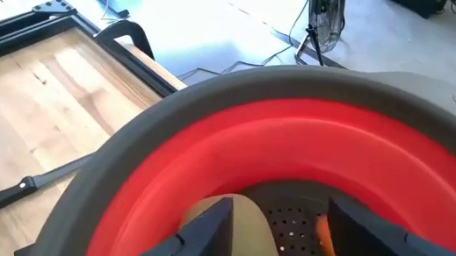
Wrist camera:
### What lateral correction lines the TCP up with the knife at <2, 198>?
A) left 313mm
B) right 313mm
A) left 313mm

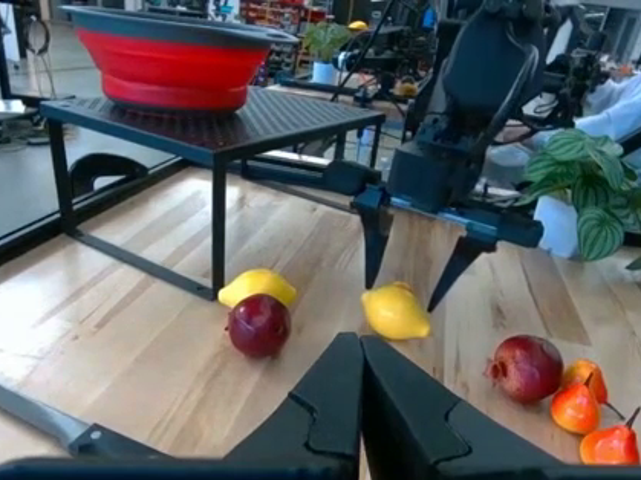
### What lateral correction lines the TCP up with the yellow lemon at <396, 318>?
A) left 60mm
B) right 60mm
B) right 60mm

